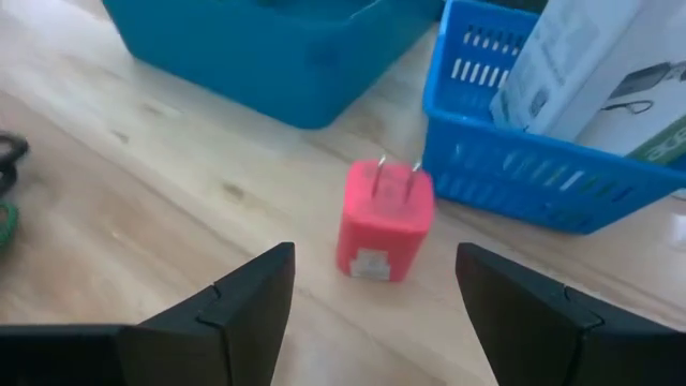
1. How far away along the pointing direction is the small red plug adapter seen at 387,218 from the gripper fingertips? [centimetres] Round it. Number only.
2
